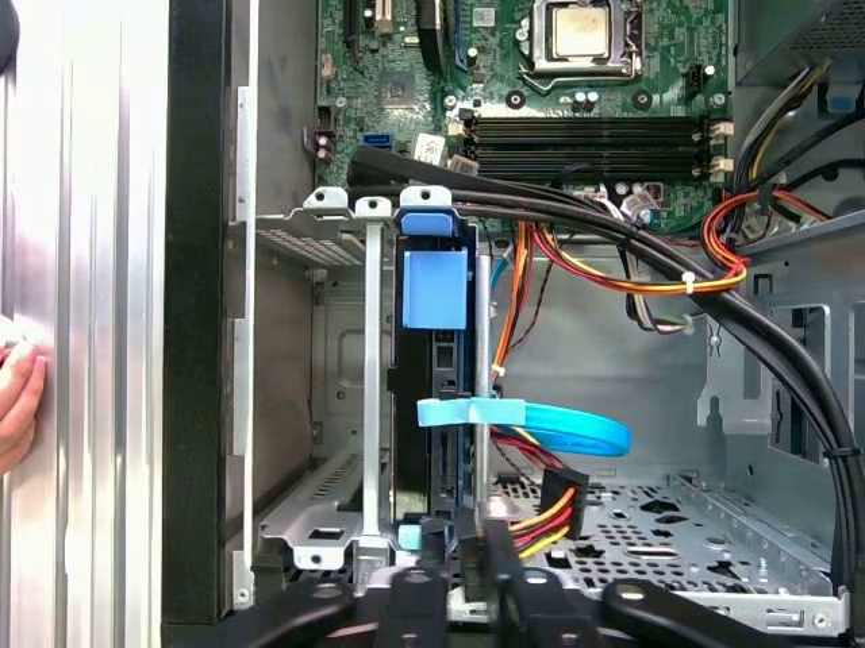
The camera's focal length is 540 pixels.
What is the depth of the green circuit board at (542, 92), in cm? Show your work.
True size ≈ 24.4 cm
Edges: (318, 92), (726, 92)
Apparent size = 726 - 318 = 408 px
Depth = focal length · true size / apparent size = 540 · 24.4 / 408 = 32.3 cm
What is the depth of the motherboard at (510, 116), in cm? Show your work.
True size ≈ 23.9 cm
Edges: (319, 116), (726, 116)
Apparent size = 726 - 319 = 407 px
Depth = focal length · true size / apparent size = 540 · 23.9 / 407 = 31.7 cm
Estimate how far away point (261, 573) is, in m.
0.17
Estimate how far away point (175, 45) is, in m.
0.17
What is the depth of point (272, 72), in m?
0.25
